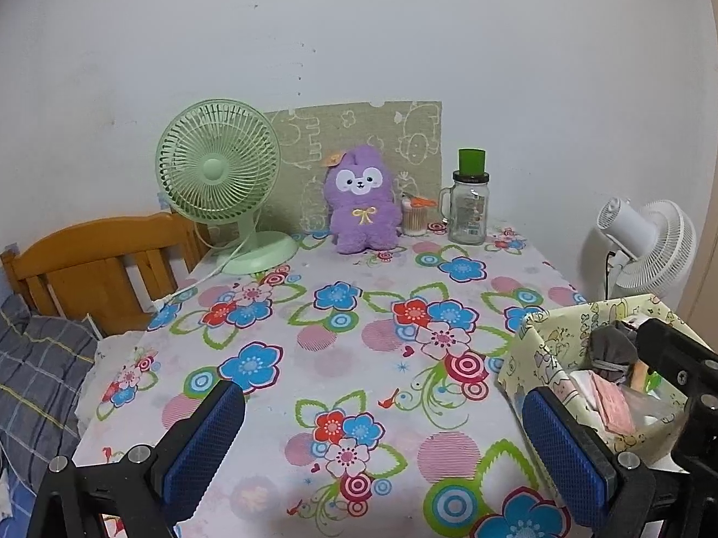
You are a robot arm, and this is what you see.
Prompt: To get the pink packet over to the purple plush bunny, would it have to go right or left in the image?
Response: left

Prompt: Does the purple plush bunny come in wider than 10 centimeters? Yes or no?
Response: Yes.

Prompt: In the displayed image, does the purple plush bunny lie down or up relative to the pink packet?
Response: up

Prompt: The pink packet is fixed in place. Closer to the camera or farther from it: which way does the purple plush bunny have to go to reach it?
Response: closer

